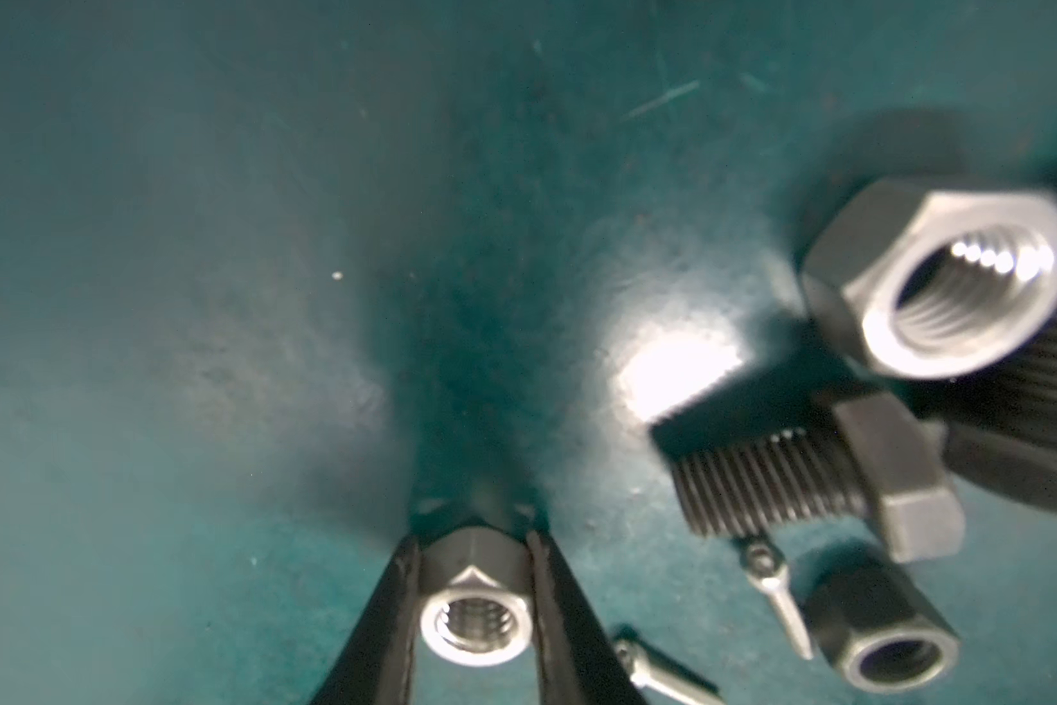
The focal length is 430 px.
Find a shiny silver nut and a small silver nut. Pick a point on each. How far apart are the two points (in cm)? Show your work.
Shiny silver nut: at (939, 267), depth ≈ 6.1 cm
Small silver nut: at (476, 576), depth ≈ 8.3 cm
Offset across the image ≈ 8.4 cm
Depth offset = 8.3 − 6.1 = 2.2 cm
Straight-line distance = √(offset across the image² + depth offset²) = √(8.4² + 2.2²) = 8.7 cm
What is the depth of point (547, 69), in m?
0.06
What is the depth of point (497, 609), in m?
0.09
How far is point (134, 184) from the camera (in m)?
0.07
